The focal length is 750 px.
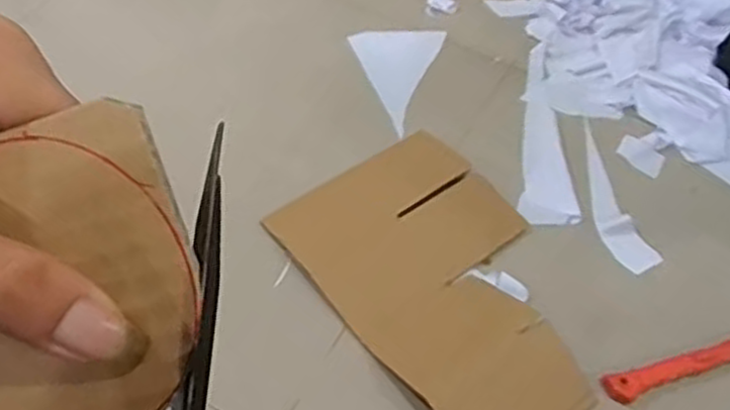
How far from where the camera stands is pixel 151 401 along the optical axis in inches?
7.50

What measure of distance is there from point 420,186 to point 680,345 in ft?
1.01

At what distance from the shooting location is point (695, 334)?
82.3 centimetres

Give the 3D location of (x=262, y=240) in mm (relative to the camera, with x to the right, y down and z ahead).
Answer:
(-111, 38, 800)

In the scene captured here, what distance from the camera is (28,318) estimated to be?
169 millimetres

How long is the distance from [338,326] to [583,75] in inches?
20.30

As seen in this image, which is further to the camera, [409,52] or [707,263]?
[409,52]

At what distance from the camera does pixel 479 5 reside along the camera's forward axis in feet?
3.65

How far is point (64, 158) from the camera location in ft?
0.58

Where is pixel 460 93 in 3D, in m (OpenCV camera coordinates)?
(0.120, -0.145, 0.982)

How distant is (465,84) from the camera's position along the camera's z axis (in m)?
0.99

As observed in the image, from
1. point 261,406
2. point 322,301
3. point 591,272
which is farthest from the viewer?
point 591,272

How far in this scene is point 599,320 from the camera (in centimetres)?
82.4

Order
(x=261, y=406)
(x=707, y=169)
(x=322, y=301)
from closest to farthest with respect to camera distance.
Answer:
1. (x=261, y=406)
2. (x=322, y=301)
3. (x=707, y=169)

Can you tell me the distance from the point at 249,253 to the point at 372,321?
5.74 inches

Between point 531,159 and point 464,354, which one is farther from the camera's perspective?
point 531,159

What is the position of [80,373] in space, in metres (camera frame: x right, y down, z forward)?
(-0.074, 0.044, 0.191)

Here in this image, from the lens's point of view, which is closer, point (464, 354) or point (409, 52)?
point (464, 354)

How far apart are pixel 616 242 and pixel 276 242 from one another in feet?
1.24

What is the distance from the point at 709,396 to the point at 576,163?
0.956 feet

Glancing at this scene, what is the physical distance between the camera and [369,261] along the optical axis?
80.3cm

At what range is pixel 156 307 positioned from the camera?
0.18 m

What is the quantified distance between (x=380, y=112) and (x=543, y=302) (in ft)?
1.01
